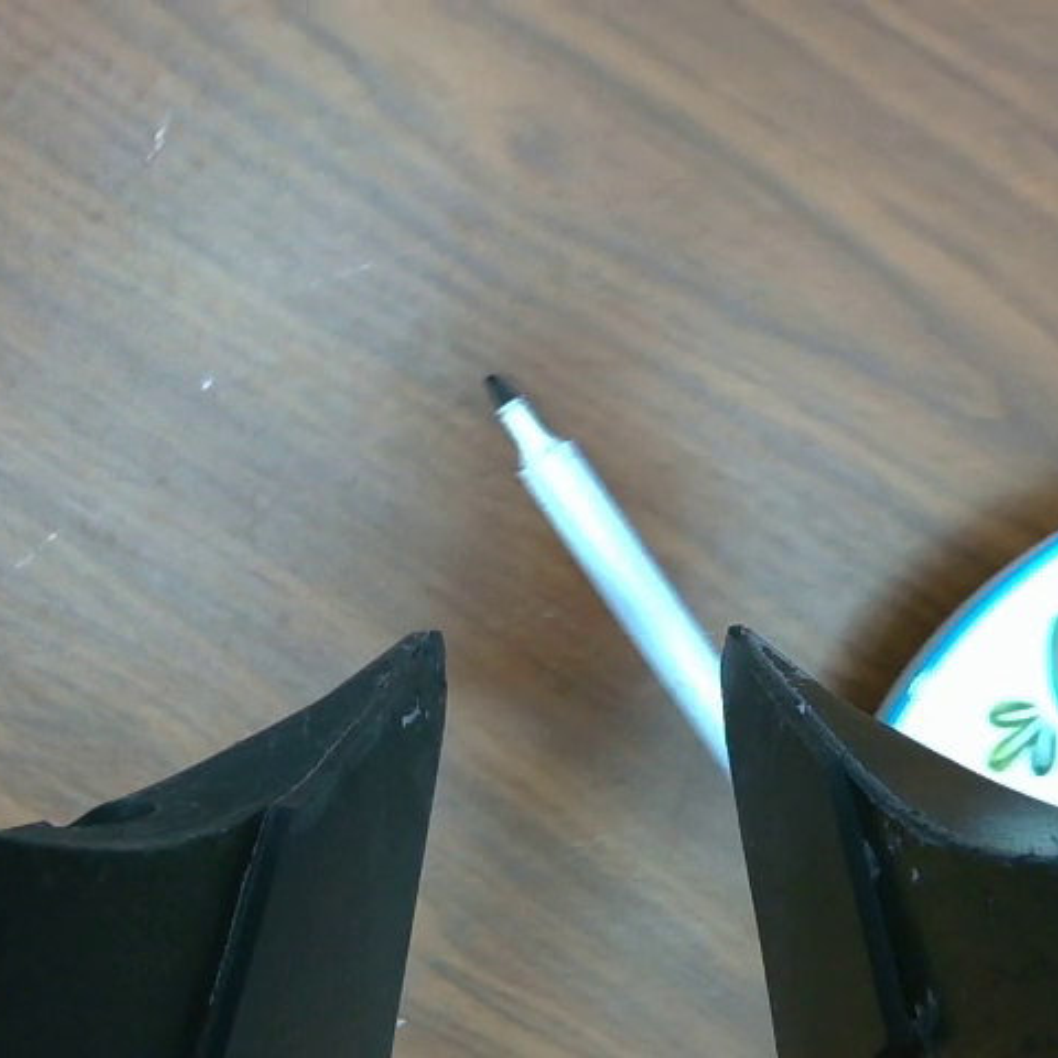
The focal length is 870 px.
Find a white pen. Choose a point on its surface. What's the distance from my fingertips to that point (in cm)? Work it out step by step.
Where the fingertips would meet: at (579, 647), depth ≈ 14.9 cm
White pen: at (598, 534), depth ≈ 18.7 cm
Ahead = object depth - fingertip depth = 18.7 - 14.9 = 3.8 cm
Right of the fingertips ≈ 0.4 cm
Down from the fingertips ≈ -2.0 cm
Total distance = √(ahead² + right² + down²) = √(3.8² + 0.4² + (-2.0)²) = 4.3 cm
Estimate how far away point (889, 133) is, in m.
0.184
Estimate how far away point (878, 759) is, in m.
0.088
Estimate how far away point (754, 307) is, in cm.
18.7
